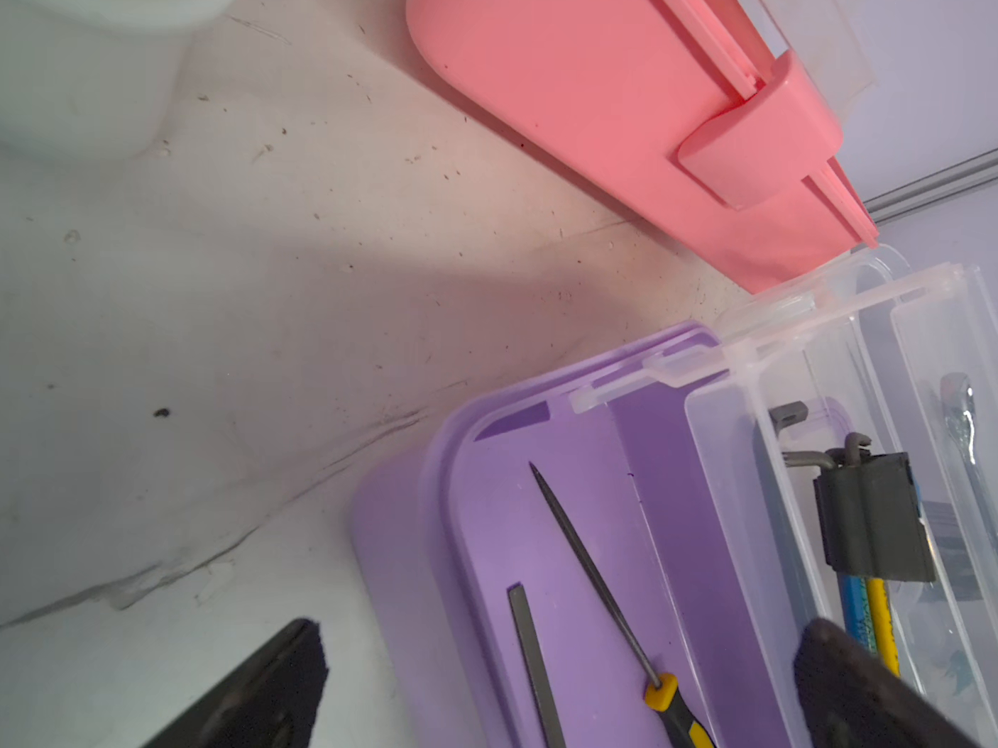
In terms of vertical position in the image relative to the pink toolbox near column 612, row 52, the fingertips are further down.
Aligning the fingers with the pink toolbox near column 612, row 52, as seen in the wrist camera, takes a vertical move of 10.9 centimeters up.
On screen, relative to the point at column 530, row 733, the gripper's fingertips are higher.
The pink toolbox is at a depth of 17.7 centimeters.
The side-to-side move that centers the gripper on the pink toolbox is 1.6 centimeters right.
